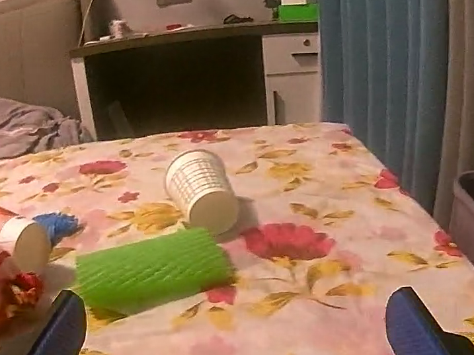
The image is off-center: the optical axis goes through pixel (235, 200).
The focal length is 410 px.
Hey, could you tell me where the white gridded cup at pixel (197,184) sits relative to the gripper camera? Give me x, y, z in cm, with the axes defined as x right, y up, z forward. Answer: [-3.5, 0.5, 38.6]
